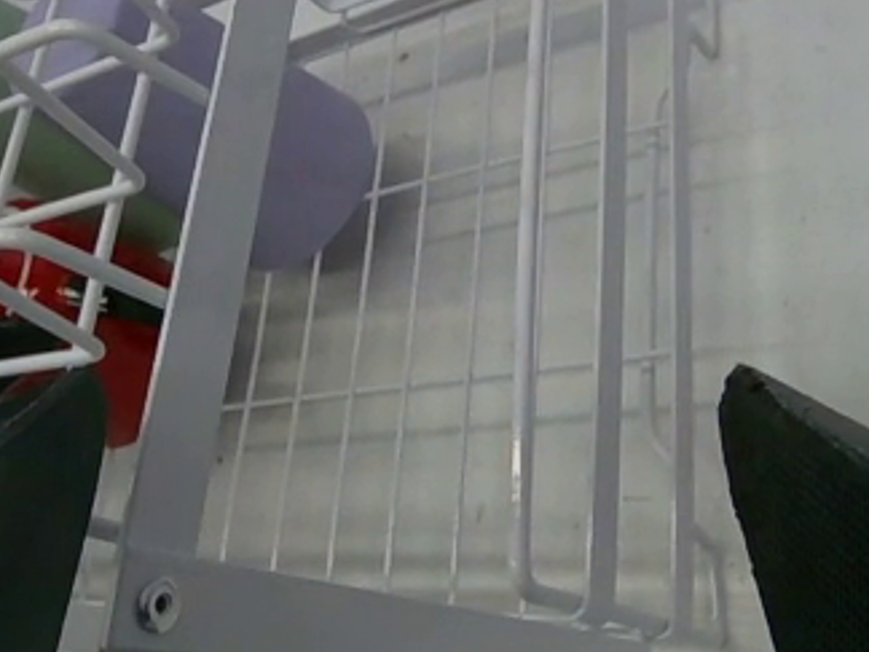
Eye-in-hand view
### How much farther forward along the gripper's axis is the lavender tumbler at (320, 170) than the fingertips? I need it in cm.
20.9 centimeters

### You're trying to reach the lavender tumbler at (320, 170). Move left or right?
left

